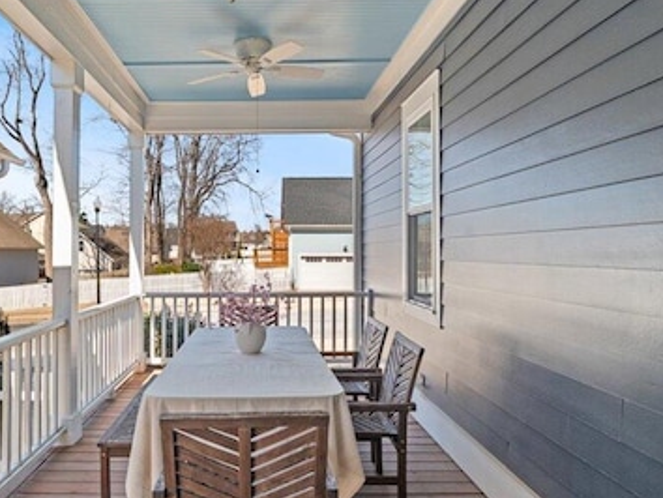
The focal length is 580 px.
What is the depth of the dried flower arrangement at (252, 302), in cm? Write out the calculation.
Opposite edges: (218, 306), (278, 306)
Physical size ≈ 36.6 cm
Size in the image = 278 − 218 = 60 px
Depth = focal length × physical size / size in the image = 580 × 36.6 / 60 = 353.8 cm
